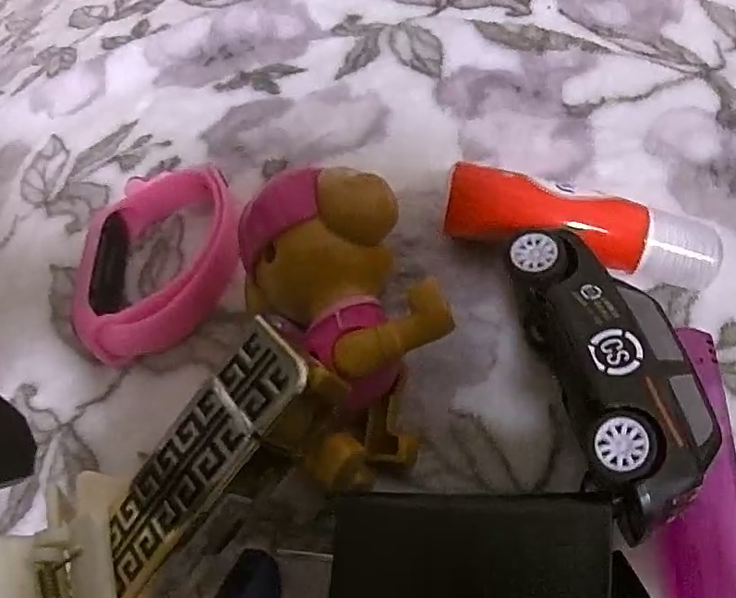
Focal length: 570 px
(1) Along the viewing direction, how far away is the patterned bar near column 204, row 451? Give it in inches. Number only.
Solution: 4.0
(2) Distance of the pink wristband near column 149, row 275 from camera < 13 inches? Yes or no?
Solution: yes
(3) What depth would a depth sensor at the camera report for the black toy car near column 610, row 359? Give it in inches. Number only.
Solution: 3.9
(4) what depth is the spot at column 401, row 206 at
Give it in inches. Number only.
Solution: 6.6
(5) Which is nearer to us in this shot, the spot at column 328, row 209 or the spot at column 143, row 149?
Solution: spot at column 328, row 209
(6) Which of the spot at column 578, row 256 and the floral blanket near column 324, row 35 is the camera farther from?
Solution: floral blanket near column 324, row 35
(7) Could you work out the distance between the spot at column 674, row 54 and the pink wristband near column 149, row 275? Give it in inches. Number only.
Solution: 8.5
